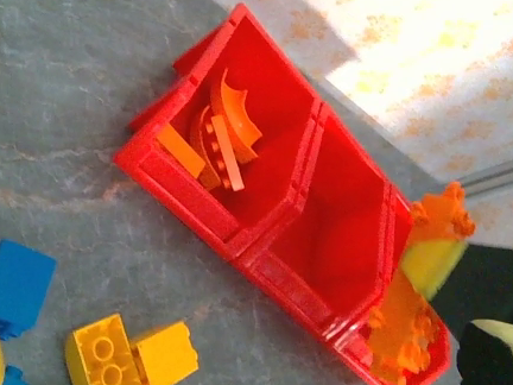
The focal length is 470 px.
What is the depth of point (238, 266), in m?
0.364
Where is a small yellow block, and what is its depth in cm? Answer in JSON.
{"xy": [164, 353], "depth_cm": 28.6}
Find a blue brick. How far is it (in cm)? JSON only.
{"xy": [6, 290], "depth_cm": 23.5}
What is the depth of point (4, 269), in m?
0.238
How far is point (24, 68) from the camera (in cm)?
32.4
